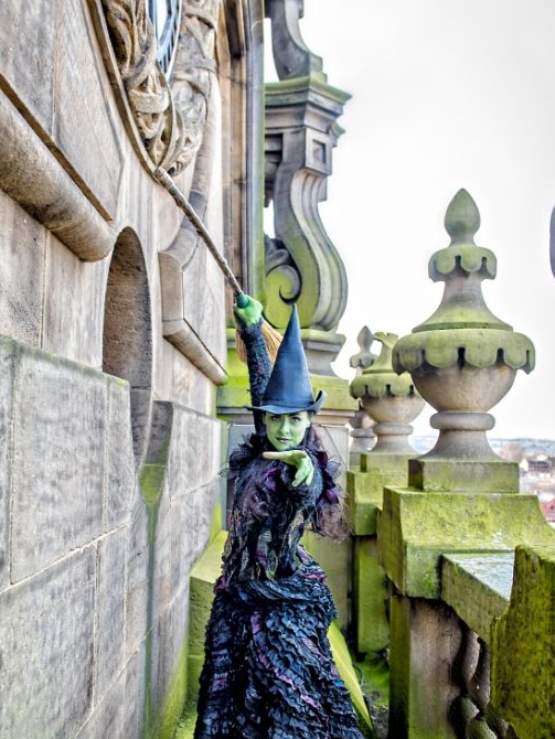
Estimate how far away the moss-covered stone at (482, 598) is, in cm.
231.2
